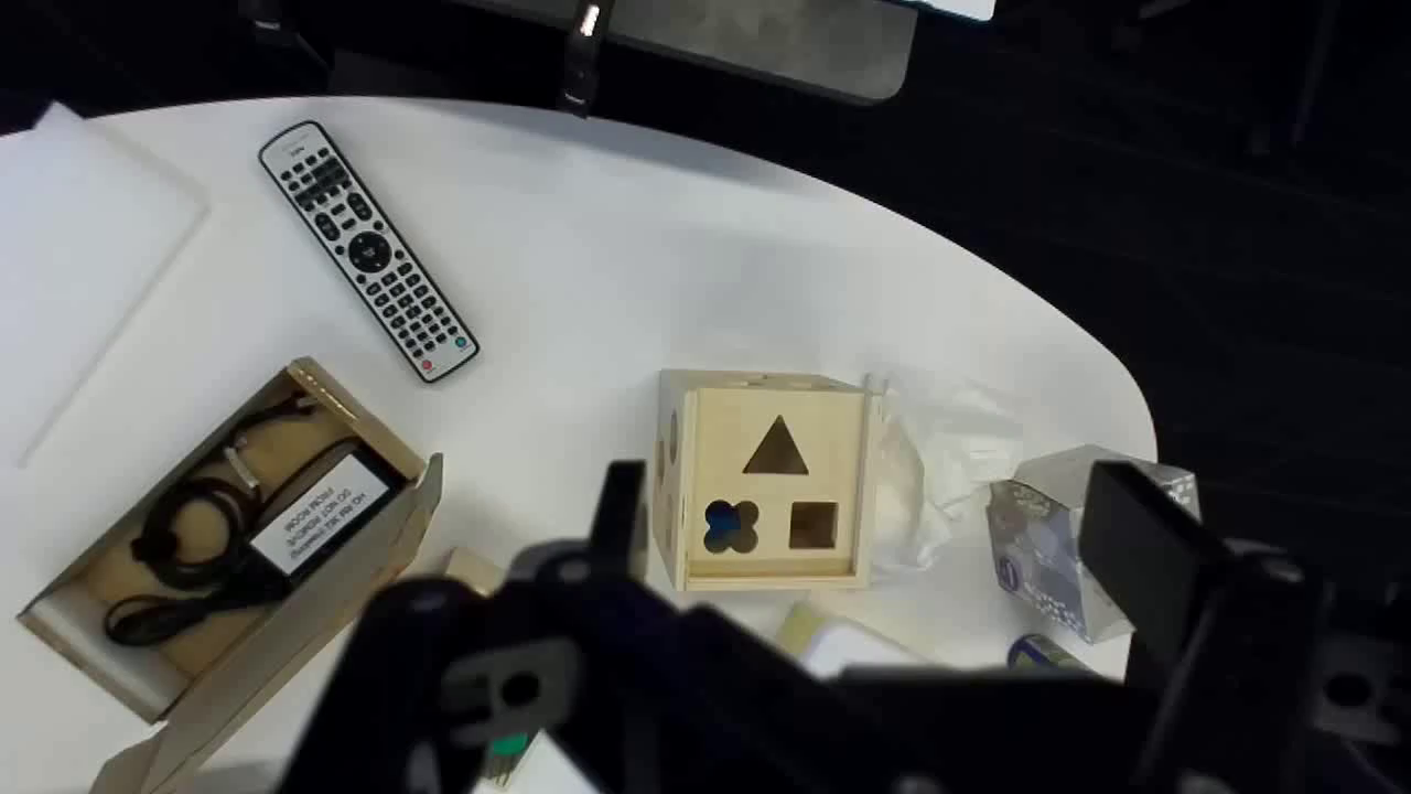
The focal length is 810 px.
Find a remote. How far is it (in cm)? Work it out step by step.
Pixel: (305, 163)
Edges: (282, 133), (457, 367)
Apparent size = √((457 - 282)² + (367 - 133)²) = 292 px
Physical size ≈ 20.6 cm
Distance from the camera = focal length · physical size / apparent size = 810 · 20.6 / 292 = 57.1 cm
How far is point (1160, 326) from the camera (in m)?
1.615
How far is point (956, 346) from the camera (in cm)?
71.8
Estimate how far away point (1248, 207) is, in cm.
161.6
